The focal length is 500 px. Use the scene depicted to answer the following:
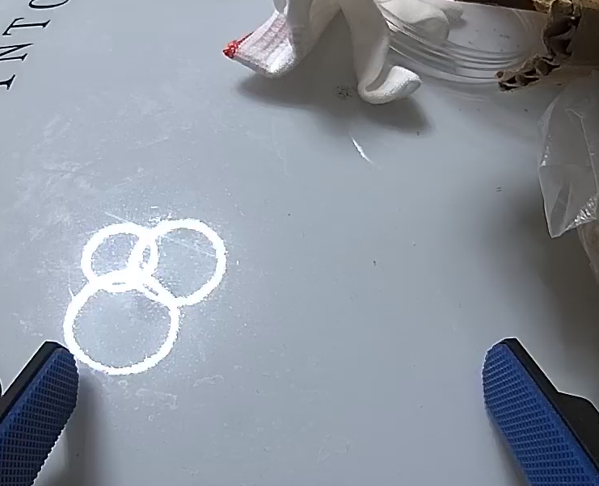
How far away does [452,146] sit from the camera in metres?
0.157

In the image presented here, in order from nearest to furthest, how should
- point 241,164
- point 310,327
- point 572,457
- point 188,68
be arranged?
point 572,457 → point 310,327 → point 241,164 → point 188,68

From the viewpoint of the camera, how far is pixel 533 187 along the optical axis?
14.9 cm

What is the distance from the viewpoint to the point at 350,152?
15.4 cm

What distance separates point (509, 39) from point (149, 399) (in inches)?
7.73

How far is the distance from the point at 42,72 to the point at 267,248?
125 millimetres

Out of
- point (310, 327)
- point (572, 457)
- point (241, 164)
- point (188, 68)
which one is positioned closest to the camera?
point (572, 457)

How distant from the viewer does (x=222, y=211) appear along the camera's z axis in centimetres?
14.0

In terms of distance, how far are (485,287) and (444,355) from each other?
0.94 inches

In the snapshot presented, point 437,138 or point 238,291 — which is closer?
point 238,291

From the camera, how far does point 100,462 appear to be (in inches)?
4.00

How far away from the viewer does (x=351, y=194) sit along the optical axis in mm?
145

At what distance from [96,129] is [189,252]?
6.1cm

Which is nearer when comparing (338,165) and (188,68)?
(338,165)

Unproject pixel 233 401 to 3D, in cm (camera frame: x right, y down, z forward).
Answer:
(-1.5, 3.7, 11.2)

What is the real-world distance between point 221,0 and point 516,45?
13.1 centimetres

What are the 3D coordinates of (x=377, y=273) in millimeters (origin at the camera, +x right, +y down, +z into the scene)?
(21, 8, 131)

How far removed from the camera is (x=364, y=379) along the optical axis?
0.116m

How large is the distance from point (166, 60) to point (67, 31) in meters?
0.058

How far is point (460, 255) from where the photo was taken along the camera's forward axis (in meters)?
0.135

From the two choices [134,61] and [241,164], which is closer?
[241,164]

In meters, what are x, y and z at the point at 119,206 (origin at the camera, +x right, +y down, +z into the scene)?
(-0.053, -0.011, 0.140)

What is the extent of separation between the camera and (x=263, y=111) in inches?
6.41
